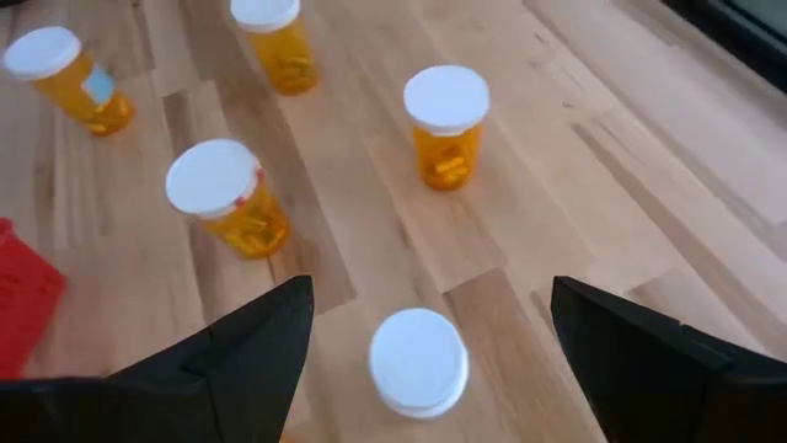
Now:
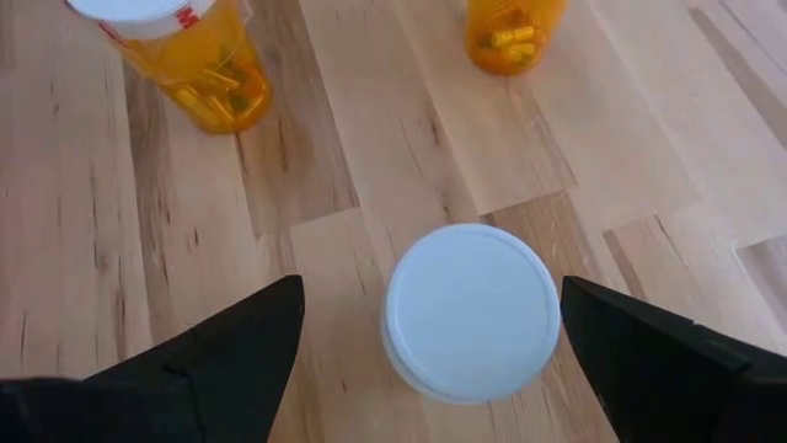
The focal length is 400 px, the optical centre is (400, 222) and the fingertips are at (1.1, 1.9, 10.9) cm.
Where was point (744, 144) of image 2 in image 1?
[621, 216]
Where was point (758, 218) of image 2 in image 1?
[637, 267]
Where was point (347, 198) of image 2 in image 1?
[348, 293]
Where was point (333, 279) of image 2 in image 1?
[342, 353]
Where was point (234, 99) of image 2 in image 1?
[264, 235]
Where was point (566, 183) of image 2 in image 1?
[499, 262]
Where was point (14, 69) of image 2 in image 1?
[114, 230]
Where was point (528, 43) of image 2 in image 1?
[461, 167]
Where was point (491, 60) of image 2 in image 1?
[437, 183]
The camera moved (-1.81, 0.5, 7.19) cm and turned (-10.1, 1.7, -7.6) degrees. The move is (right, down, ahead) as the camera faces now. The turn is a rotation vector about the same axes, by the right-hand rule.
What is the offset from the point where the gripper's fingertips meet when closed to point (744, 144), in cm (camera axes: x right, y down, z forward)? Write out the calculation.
Match in image 1: (621, 216)
Lens distortion: small
Corrected for the turn = (621, 216) rotated by (10.1, -1.7, 7.6) degrees = (612, 174)
Disparity in x = 612 - 744 = -132 px
Pixels from centre = 612 - 400 = 212 px
Depth = (focal length * move right - pixels from centre * move ahead) / disparity = (400 * (-1.81) - 212 * 7.19) / (-132) = (-724 - 1524.28) / (-132) = -2248.28 / (-132) = 17.0 cm
Right of the camera ~ 14.8 cm
Down from the camera ~ -3.4 cm
From the fingertips = (right, down, depth) - fingertips = (14.8, -3.4, 17.0) - (1.1, 1.9, 10.9) = (13.7, -5.3, 6.1) cm
If I closed now, would that point be between the fingertips? no
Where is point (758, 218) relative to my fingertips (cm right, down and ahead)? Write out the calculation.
Match in image 1: (637, 267)
Lens distortion: small
Corrected for the turn = (637, 267) rotated by (10.1, -1.7, 7.6) degrees = (616, 226)
Disparity in x = 616 - 758 = -142 px
Pixels from centre = 616 - 400 = 216 px
Depth = (focal length * move right - pixels from centre * move ahead) / disparity = (400 * (-1.81) - 216 * 7.19) / (-142) = (-724 - 1553.04) / (-142) = -2277.04 / (-142) = 16.0 cm
Right of the camera ~ 14.5 cm
Down from the camera ~ -0.2 cm
From the fingertips = (right, down, depth) - fingertips = (14.5, -0.2, 16.0) - (1.1, 1.9, 10.9) = (13.4, -2.1, 5.1) cm
If I closed now, would that point be between the fingertips? no
